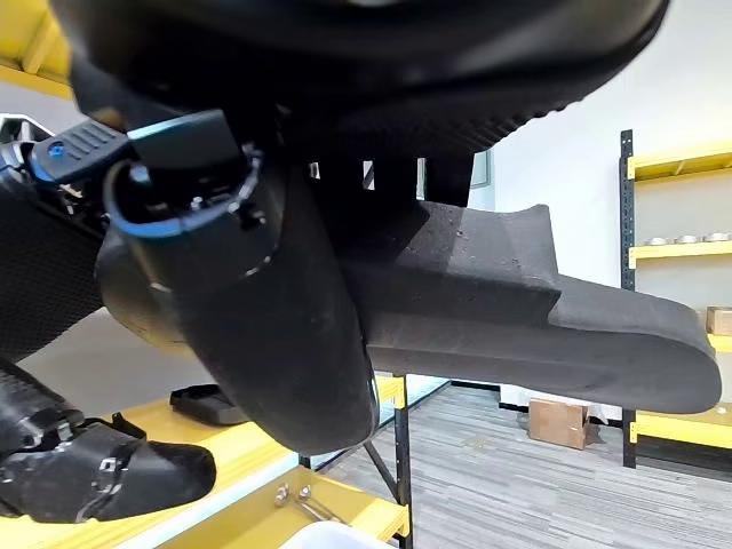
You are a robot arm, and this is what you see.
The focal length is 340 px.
1. is the surface at (327, 248) nearer to camera compared to the surface at (48, 235)
Return JSON.
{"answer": true}
2. From the camera's point of view, is the surface at (445, 292) or the surface at (95, 246) farther away? Return JSON.
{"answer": "surface at (95, 246)"}
3. camera to the surface at (288, 515) longer than camera to the surface at (141, 278)? Return JSON.
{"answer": true}
4. What's the straight distance from the surface at (48, 235) over to the surface at (288, 515) (mm)? Return JSON.
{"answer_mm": 1080}
5. How far do you reckon the surface at (141, 278) is from the surface at (445, 292) (mm)? Return JSON.
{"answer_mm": 59}
6. How far is the surface at (713, 392) from me, looking through this camera (mm)? Return JSON.
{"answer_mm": 116}
